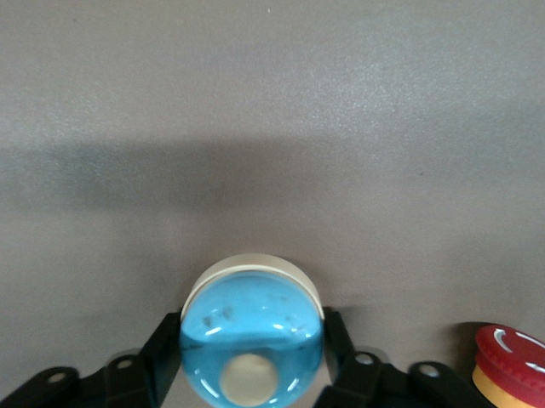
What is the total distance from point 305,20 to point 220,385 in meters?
0.143

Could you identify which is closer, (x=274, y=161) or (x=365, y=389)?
(x=365, y=389)

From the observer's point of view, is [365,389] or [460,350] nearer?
[365,389]

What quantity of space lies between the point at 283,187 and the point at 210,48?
0.063 metres

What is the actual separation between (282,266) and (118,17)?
4.72 inches

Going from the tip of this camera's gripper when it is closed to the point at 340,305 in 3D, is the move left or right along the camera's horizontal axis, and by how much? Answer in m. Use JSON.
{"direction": "right", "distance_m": 0.041}

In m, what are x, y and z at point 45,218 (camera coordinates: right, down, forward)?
(-0.101, 0.006, 0.144)

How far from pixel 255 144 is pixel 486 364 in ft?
0.441

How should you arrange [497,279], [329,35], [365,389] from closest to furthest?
[365,389]
[329,35]
[497,279]

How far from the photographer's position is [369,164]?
14.0 centimetres

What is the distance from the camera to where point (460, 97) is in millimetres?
135

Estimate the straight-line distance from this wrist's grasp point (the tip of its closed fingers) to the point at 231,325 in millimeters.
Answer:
47

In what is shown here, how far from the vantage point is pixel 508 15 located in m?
0.129

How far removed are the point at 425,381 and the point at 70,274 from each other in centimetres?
15.0

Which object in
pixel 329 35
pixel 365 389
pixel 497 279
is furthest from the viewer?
pixel 497 279

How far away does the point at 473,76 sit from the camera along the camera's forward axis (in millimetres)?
133

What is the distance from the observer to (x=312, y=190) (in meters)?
0.142

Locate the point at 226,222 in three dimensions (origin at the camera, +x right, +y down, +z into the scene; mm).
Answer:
(-21, 7, 145)

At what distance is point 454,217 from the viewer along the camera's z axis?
0.476 ft

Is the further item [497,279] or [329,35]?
[497,279]

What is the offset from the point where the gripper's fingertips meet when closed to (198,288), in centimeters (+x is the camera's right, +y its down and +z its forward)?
(-2.1, -2.5, -2.5)

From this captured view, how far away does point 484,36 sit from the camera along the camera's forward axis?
13.0 centimetres

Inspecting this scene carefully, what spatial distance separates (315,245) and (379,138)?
2.11 inches

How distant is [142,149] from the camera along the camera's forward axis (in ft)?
0.454

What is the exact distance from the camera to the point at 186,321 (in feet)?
0.422

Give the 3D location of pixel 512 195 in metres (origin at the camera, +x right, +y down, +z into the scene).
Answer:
(0.104, -0.004, 0.143)
